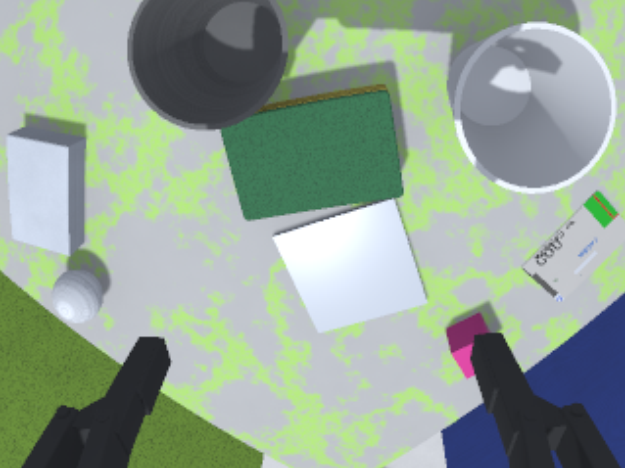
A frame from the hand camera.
[INFO] extra depth of pixel <232, 345> over pixel <428, 249>: 5.7 centimeters
[INFO] the cup near <531, 106> distance from lens: 26.7 centimeters
[INFO] viewer distance to the cube near <463, 341>: 33.4 centimeters
[INFO] larger camera distance the card near <578, 247> or the sponge near <316, 153>: The card
